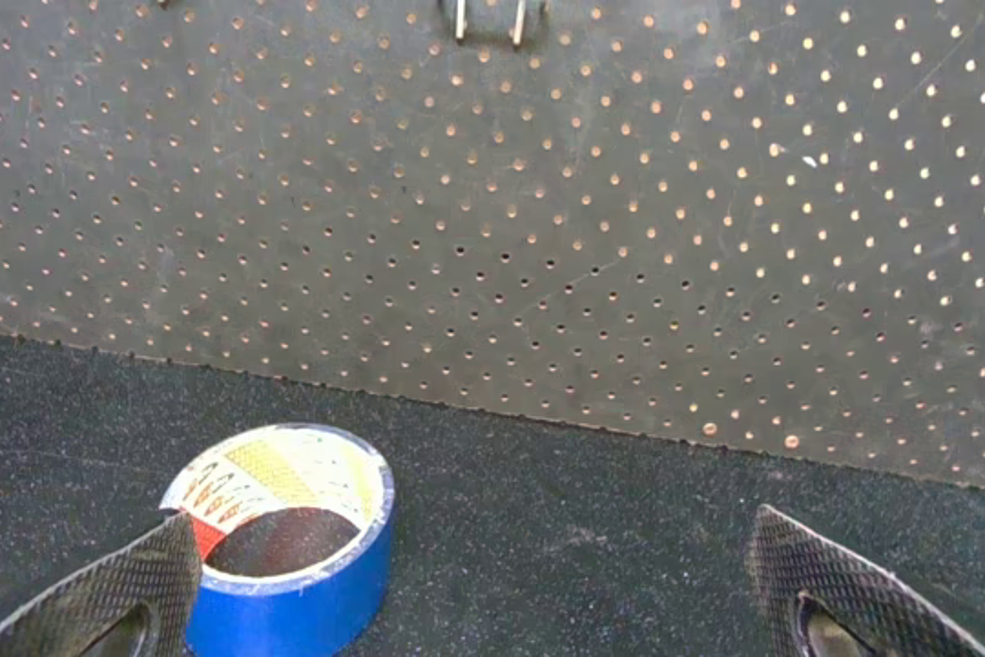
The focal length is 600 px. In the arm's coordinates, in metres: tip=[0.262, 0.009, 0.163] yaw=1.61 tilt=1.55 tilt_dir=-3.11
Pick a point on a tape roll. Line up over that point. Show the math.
Tape roll: pixel (283, 530)
Spot straight below the gripper: below the image
Offset right in the image: about -0.076 m
Offset up in the image: about 0.130 m
Image right, in the arm's axes = (cos(yaw), sin(yaw)) = (cos(1.61), sin(1.61)) = (-0.039, 0.999)
Image up, in the arm's axes = (-sin(yaw), cos(yaw)) = (-0.999, -0.039)
Move = offset right * image right + offset up * image up = -0.076 * (-0.039, 0.999) + 0.130 * (-0.999, -0.039) = (-0.127, -0.081) m
Target = tip + move = (0.262, 0.009) + (-0.127, -0.081) = (0.135, -0.072) m
Length of the move = sqrt((-0.127)^2 + (-0.081)^2) = 0.151 m
Lined up to begin with (within 0.02 m)? 0.151 >= 0.02, so no
